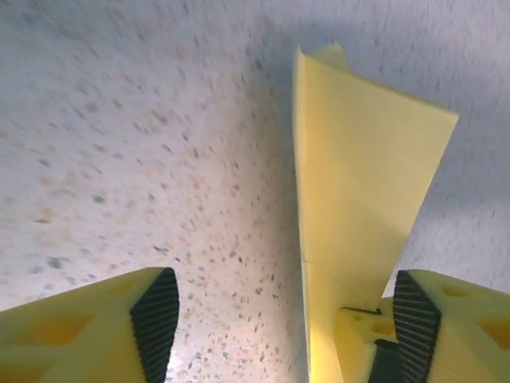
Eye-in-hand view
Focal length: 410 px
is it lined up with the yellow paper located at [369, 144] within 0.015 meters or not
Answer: No
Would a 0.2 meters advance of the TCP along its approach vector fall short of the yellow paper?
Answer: No
